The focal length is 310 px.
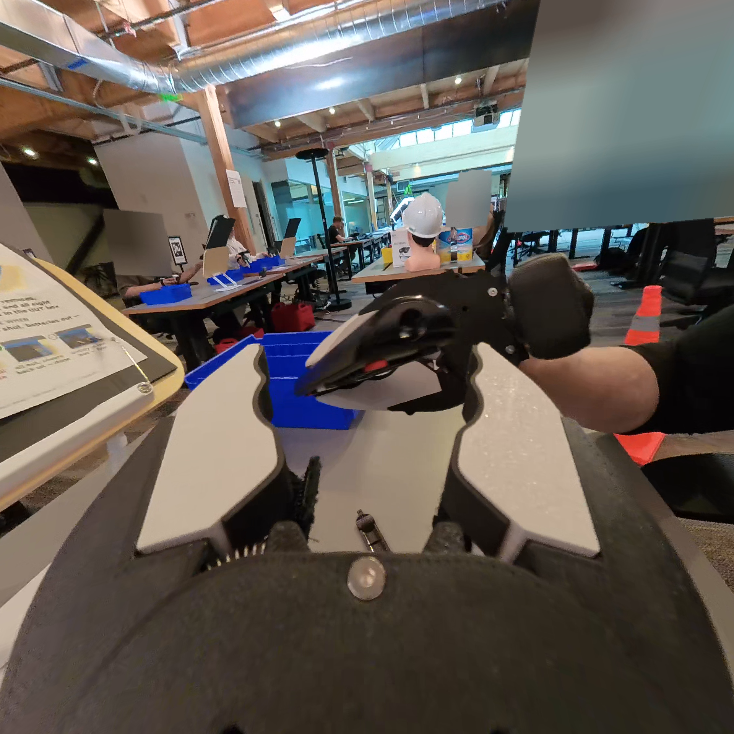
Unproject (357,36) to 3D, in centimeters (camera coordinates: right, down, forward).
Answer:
(-9.2, -310.6, 289.4)

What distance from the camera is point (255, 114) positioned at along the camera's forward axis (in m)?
3.915

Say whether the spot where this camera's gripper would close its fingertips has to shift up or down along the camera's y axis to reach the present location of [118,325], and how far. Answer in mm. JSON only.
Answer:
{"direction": "up", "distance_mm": 37}

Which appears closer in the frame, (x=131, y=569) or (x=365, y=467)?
(x=131, y=569)

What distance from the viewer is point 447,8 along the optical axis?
8.814 ft

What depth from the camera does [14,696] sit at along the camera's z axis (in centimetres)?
4.1

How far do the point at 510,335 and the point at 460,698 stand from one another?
19.9 centimetres

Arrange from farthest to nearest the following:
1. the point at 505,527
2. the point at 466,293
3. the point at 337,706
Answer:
1. the point at 466,293
2. the point at 505,527
3. the point at 337,706

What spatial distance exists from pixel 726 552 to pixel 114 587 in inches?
61.00

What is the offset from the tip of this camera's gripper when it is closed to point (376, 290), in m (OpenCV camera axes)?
(0.058, -0.469, 1.791)

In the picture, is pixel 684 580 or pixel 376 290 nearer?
pixel 684 580

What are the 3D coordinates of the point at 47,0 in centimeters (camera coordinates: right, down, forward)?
(-305.7, -349.9, 294.3)

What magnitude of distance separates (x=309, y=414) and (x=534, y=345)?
40.5 cm

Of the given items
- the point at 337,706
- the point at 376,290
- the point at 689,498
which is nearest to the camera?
the point at 337,706

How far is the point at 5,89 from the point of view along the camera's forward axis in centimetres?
401.9

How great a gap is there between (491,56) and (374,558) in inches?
181.63

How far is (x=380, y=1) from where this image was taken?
2720 mm

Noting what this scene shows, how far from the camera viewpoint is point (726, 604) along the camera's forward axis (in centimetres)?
23.3

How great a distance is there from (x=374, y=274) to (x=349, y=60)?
10.683ft

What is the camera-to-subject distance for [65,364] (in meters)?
0.289

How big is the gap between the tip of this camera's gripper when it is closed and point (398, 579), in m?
0.104

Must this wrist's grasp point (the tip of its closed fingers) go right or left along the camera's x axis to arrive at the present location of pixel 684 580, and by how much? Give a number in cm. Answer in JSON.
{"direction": "right", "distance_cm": 5.3}

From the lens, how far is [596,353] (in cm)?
32.2

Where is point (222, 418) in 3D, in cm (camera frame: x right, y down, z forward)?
(-4.0, 1.4, 8.5)

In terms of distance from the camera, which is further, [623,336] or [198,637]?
[623,336]

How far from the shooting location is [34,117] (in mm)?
4168

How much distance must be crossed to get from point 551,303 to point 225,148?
16.575 ft
